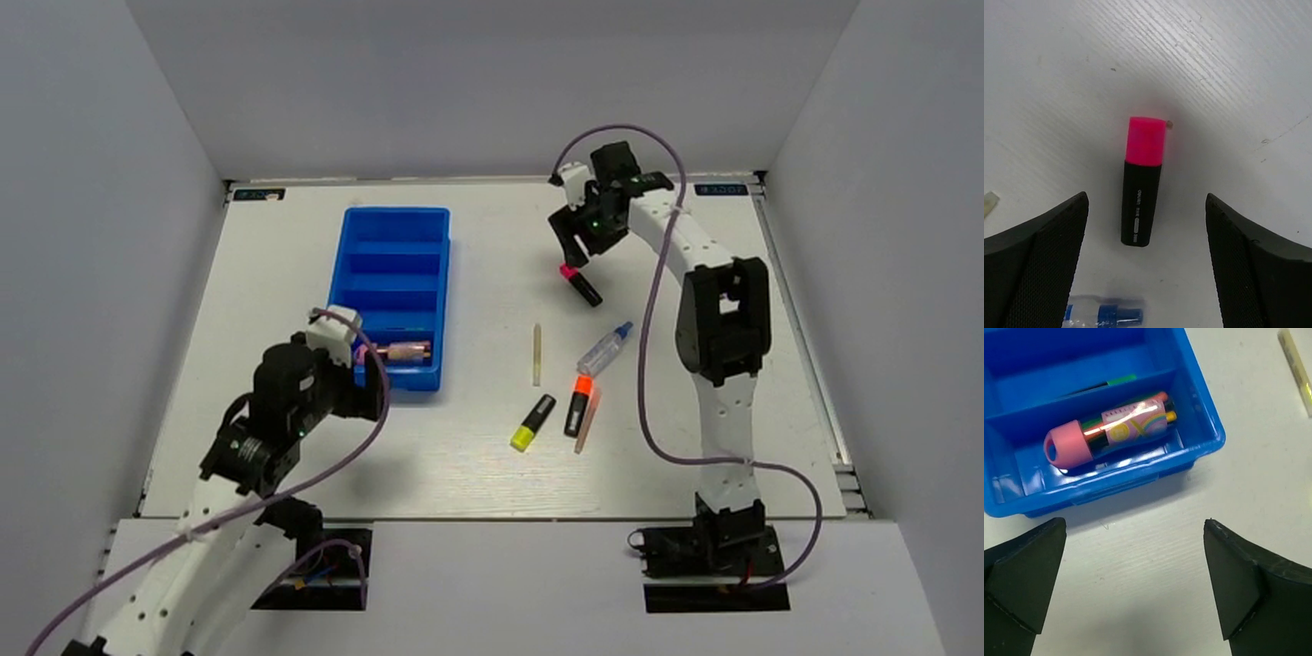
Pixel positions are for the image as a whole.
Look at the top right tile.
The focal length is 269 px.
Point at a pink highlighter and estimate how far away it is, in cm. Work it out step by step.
Pixel: (1141, 181)
Endpoints: (1123, 179), (1158, 183)
Size in the image = √((1158 − 1123)² + (183 − 179)²) = 35 px
True size ≈ 2.6 cm
Depth = focal length × true size ÷ size in the image = 269 × 2.6 ÷ 35 = 20.0 cm
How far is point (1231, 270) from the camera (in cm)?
9.5
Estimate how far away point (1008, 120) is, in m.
0.200
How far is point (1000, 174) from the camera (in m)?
0.214
